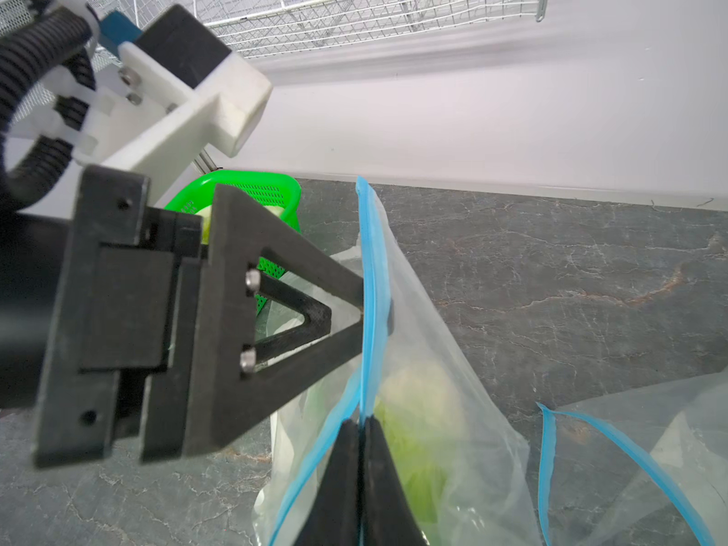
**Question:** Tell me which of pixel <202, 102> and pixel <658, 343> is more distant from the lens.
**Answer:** Pixel <658, 343>.

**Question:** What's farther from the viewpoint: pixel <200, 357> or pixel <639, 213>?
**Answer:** Pixel <639, 213>.

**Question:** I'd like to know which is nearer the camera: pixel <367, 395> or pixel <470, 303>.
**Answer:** Pixel <367, 395>.

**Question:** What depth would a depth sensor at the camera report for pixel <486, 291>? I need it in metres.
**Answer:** Approx. 0.406 meters.

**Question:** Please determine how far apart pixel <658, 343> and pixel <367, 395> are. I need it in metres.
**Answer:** Approx. 0.391 meters.

